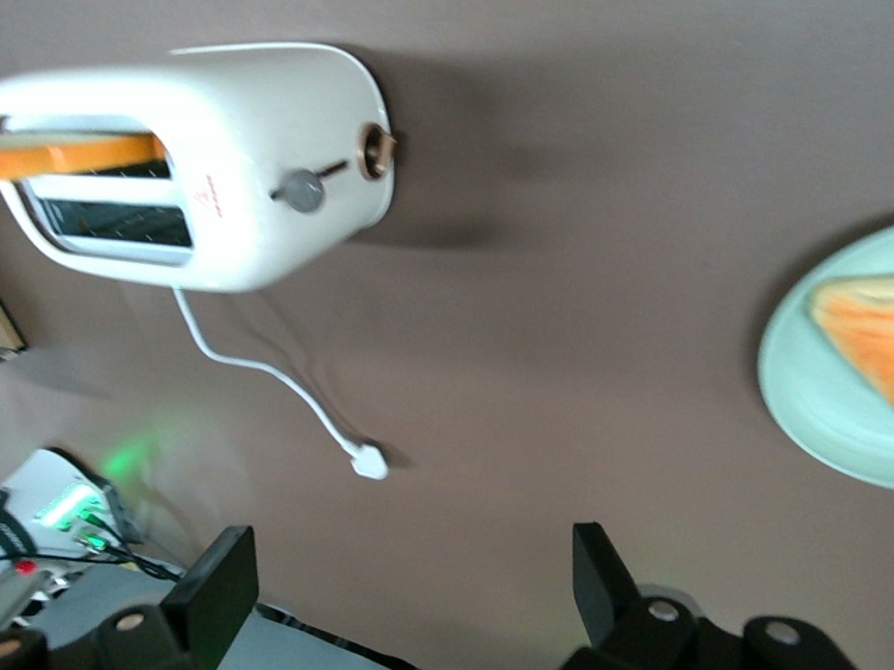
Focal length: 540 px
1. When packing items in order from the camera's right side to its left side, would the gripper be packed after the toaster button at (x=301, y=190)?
no
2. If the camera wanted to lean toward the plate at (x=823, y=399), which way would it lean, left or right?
right
